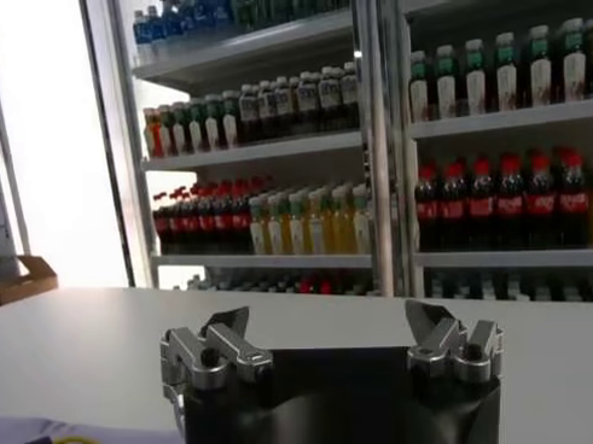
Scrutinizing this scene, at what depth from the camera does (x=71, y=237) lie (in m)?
2.716

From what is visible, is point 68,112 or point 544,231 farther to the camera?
point 68,112

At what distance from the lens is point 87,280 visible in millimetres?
2720

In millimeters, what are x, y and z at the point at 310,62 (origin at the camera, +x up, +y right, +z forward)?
(570, 53, 1432)

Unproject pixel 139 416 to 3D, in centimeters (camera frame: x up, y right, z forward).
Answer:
(-19.7, -15.8, 40.9)

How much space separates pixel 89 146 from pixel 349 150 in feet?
5.934

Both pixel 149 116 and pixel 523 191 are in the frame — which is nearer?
pixel 523 191

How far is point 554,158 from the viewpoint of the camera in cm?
104.3

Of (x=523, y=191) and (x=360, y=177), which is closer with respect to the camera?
(x=523, y=191)

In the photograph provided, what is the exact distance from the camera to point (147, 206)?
2383mm

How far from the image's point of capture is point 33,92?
8.719 ft

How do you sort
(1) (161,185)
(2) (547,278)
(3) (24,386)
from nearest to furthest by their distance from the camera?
(3) (24,386), (2) (547,278), (1) (161,185)

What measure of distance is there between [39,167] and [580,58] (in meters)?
3.003

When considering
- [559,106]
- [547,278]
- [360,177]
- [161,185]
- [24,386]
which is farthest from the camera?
[161,185]

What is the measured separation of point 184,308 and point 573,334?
0.583 metres

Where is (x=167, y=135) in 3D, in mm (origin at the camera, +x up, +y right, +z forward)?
(312, -466, 1481)

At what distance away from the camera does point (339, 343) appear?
0.506 meters

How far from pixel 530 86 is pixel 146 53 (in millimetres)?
1304

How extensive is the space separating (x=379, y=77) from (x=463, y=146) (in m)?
0.471

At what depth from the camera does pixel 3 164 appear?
2.875 m

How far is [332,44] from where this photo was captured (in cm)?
129.2

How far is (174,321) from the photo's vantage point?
659 mm

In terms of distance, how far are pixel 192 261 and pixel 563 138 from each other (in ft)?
4.203
